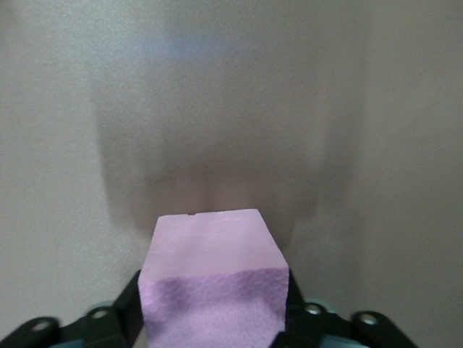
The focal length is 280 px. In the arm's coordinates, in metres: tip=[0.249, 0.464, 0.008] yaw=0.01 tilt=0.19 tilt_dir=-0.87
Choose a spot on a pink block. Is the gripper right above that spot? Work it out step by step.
Pink block: pixel (213, 280)
Spot straight below the gripper: (213, 266)
Offset right in the picture: about -0.003 m
Offset up in the picture: about 0.034 m (measured in the arm's xy plane; from this camera angle, the point appears below the landing spot)
Picture right, in the arm's axes = (cos(yaw), sin(yaw)) = (cos(0.01), sin(0.01)) = (1.000, 0.010)
Picture up, in the arm's axes = (-sin(yaw), cos(yaw)) = (-0.010, 1.000)
Move = offset right * picture right + offset up * picture up = -0.003 * (1.000, 0.010) + 0.034 * (-0.010, 1.000) = (-0.003, 0.034) m
Goal = tip + move = (0.249, 0.464) + (-0.003, 0.034) = (0.246, 0.498) m
Distance to move = sqrt((-0.003)^2 + 0.034^2) = 0.034 m
Lined up (within 0.02 m)? 0.034 >= 0.02, so no
